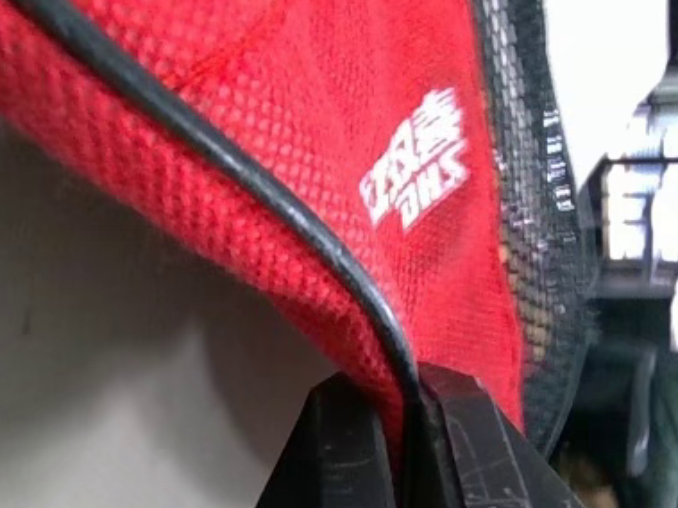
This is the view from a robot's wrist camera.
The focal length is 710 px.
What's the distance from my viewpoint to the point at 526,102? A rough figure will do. 0.22 metres.
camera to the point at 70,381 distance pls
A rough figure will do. 0.10 metres.
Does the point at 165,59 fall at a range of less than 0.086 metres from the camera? Yes.
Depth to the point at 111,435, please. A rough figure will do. 0.10 metres.
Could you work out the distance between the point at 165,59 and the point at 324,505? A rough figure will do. 0.04 metres.
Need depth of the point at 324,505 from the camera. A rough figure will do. 0.06 metres.
